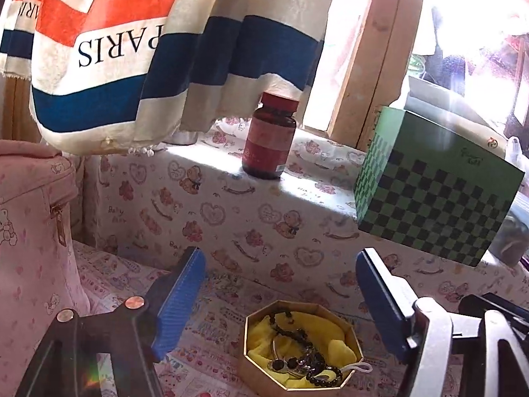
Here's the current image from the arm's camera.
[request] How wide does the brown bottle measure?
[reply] roughly 5 cm
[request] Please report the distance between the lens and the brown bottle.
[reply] The camera is 31 cm from the brown bottle.
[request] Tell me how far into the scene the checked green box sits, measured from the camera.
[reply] 24 cm, roughly.
